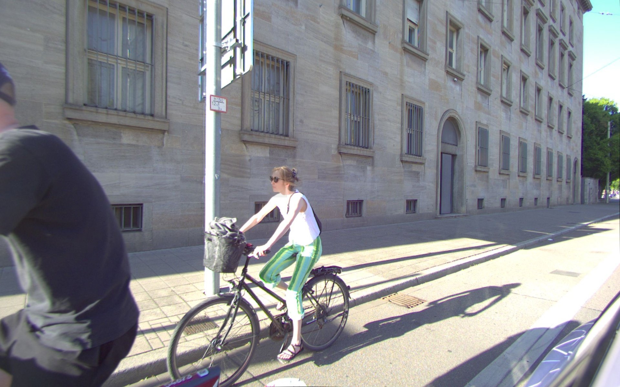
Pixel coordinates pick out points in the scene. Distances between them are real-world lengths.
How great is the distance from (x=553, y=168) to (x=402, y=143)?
2074 cm

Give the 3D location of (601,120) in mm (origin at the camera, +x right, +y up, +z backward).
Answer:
(39956, 9090, -43372)

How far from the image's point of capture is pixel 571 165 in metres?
29.4

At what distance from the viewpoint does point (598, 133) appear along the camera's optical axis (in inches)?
1576

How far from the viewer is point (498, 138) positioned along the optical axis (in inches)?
711

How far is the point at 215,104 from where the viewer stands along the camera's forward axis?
13.7 feet

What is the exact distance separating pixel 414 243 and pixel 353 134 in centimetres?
409

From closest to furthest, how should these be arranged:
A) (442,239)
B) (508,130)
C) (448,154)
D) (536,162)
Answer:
(442,239)
(448,154)
(508,130)
(536,162)

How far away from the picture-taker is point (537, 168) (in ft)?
74.8

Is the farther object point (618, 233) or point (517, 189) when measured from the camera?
point (517, 189)

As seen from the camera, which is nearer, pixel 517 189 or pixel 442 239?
pixel 442 239

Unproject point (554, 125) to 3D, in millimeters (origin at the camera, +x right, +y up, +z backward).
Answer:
(19821, 4912, -25570)

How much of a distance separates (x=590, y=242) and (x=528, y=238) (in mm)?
1730

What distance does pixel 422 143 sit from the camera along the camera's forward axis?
12.9 metres

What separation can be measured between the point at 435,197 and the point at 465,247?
6210 millimetres

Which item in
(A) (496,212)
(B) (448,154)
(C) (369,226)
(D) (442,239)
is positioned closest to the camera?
(D) (442,239)

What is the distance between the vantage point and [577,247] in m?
8.50

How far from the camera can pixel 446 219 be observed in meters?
13.2

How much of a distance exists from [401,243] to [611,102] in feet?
192

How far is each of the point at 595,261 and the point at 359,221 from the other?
18.8ft

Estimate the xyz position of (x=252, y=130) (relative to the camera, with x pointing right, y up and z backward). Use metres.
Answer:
(-1.31, 1.40, -7.83)

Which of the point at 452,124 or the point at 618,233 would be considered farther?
the point at 452,124

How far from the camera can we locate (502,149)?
1846 cm
